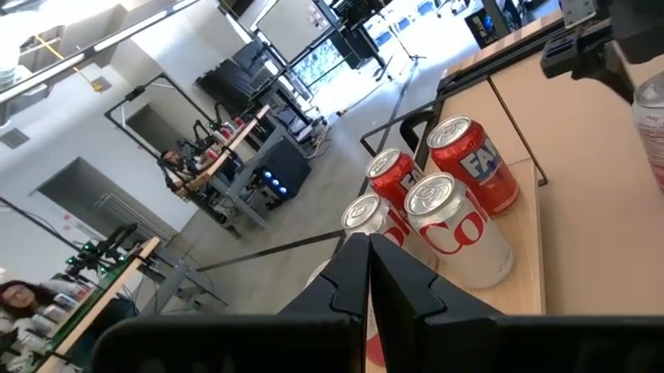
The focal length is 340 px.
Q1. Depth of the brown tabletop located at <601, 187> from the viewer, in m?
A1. 0.40

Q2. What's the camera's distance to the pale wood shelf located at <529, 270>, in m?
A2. 0.33

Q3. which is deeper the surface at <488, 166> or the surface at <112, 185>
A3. surface at <112, 185>

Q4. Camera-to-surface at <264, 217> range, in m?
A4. 3.94

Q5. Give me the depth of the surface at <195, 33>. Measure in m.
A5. 4.35

